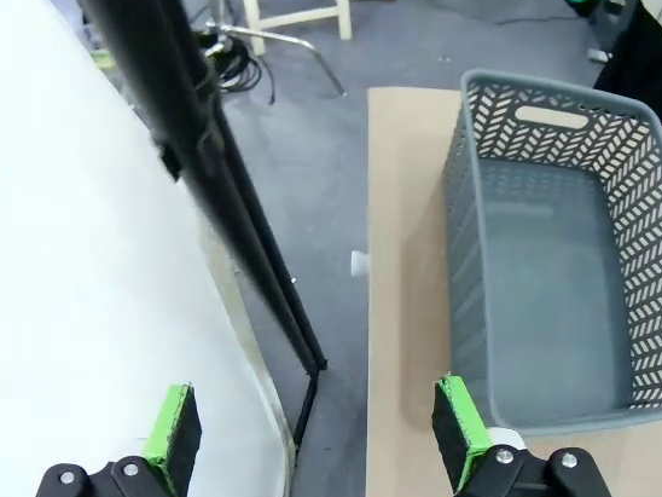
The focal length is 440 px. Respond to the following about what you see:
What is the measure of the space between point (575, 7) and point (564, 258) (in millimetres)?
2266

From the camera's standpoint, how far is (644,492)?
1.050 feet

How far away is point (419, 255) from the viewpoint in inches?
16.62

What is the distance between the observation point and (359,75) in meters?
1.634

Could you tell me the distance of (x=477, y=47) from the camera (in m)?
1.706

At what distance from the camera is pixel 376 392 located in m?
0.373

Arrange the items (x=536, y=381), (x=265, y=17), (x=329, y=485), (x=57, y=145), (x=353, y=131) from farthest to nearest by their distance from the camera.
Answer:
(x=265, y=17) > (x=353, y=131) > (x=329, y=485) > (x=57, y=145) > (x=536, y=381)

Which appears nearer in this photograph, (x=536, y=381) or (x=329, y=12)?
(x=536, y=381)

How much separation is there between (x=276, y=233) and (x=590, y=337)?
3.630 ft

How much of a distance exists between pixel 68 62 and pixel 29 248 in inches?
23.36

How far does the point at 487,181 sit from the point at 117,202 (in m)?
0.688

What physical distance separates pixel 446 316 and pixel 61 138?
2.224 ft

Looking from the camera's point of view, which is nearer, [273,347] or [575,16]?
[273,347]

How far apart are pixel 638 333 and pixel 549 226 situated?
0.150m

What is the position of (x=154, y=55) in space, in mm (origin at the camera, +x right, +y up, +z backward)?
(-64, 71, -141)

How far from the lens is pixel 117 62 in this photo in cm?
14.1

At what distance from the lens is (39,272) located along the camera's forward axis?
450 millimetres

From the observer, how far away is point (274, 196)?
143.9 cm

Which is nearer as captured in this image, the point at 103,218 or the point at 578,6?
the point at 103,218

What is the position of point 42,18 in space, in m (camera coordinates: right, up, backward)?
(-0.625, 0.510, -0.714)

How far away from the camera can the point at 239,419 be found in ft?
2.955

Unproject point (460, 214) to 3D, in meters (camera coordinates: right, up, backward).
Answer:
(0.110, 0.029, -0.361)

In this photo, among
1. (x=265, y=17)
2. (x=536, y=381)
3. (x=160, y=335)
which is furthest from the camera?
(x=265, y=17)
